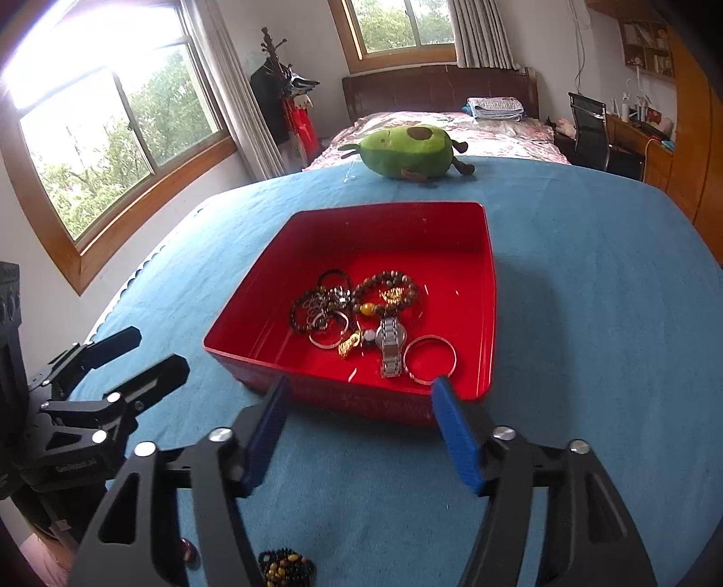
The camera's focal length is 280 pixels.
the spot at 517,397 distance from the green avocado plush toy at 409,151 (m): 0.44
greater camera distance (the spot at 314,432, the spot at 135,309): spot at 135,309
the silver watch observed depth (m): 0.26
